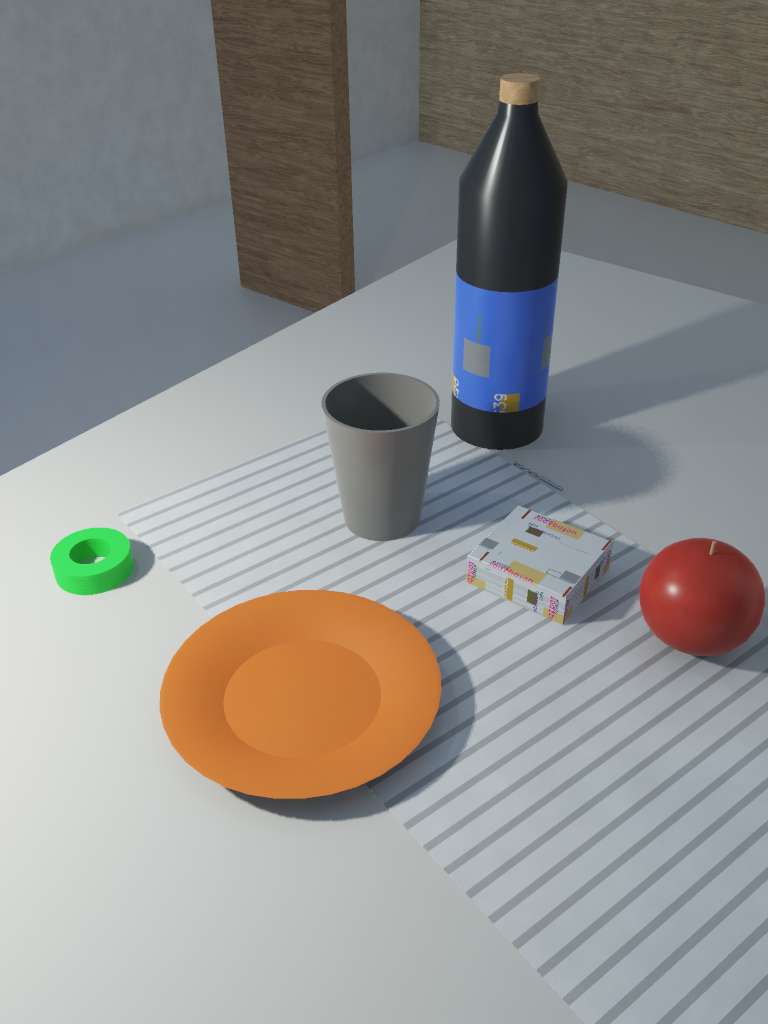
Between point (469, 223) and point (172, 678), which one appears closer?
point (172, 678)

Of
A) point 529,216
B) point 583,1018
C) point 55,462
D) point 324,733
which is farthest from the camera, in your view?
point 55,462

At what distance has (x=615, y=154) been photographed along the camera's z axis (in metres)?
3.72

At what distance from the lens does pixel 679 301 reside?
115.0 centimetres

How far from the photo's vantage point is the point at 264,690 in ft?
2.15

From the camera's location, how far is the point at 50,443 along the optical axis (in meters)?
2.39

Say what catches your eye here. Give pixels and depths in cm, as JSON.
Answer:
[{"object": "bottle", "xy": [507, 274], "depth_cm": 79.5}, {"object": "cup", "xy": [383, 458], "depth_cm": 73.0}]

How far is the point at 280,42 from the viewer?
8.371 feet

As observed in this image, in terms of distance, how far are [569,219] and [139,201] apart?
1.56m

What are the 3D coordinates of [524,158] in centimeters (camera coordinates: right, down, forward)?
(10.9, -27.4, 75.3)

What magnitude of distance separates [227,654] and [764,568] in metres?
0.42

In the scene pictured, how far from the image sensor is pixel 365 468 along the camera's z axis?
29.08 inches

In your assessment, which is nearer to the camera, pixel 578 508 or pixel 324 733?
pixel 324 733

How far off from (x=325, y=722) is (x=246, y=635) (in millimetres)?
96

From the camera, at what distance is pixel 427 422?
0.73m

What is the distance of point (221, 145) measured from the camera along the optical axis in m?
3.65

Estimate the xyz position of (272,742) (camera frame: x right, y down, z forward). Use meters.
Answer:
(-0.071, 0.147, 0.620)

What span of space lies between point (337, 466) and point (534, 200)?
0.26 metres
